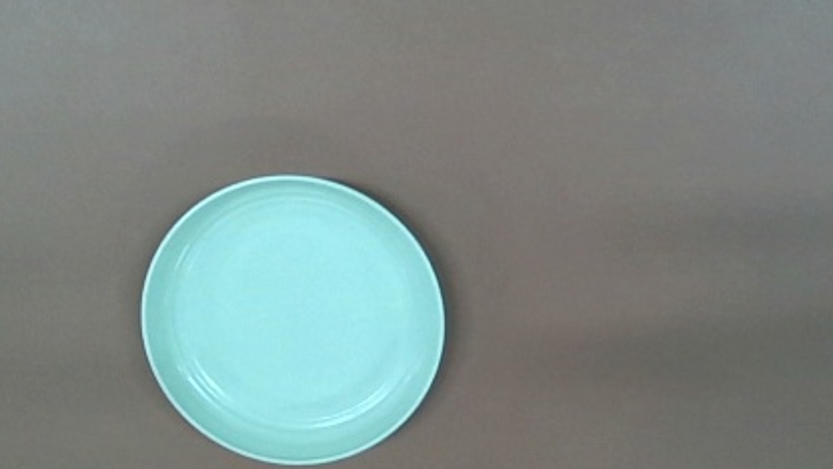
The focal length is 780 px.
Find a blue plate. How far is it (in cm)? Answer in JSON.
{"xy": [293, 301], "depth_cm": 52.6}
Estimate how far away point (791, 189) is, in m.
0.50
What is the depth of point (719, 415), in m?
0.54
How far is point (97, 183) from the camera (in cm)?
51.5
